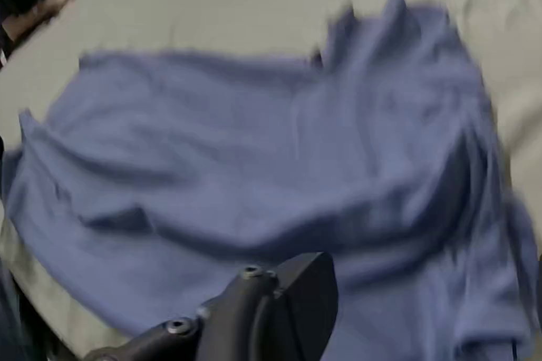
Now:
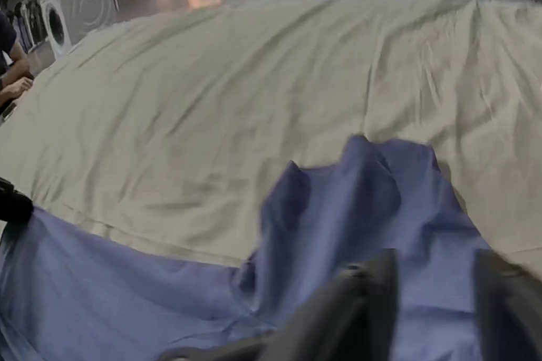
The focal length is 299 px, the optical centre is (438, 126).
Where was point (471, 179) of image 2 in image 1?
[471, 34]
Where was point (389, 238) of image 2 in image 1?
[412, 51]
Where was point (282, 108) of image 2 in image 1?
out of view
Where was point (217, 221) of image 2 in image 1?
[289, 42]
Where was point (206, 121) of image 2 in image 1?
out of view
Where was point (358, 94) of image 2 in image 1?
out of view
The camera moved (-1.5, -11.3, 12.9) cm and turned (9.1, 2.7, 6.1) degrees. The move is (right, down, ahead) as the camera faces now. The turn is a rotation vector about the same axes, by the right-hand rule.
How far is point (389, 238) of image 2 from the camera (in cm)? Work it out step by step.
In image 1: (412, 51)
Lens distortion: too large to triangulate
Depth ≈ 21.3 cm
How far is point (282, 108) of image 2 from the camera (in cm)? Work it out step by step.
In image 1: out of view, so can't triangulate
Depth ≈ 33.4 cm
